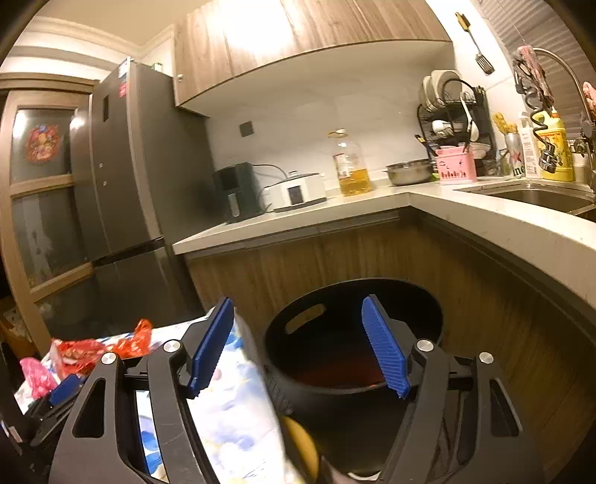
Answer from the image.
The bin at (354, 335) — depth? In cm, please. around 36.1 centimetres
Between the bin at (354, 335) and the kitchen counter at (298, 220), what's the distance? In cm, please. around 50.8 centimetres
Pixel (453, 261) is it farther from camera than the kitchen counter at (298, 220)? no
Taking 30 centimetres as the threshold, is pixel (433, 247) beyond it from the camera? yes
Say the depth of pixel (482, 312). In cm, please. around 32.4 centimetres
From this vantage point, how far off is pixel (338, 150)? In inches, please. around 41.2 inches
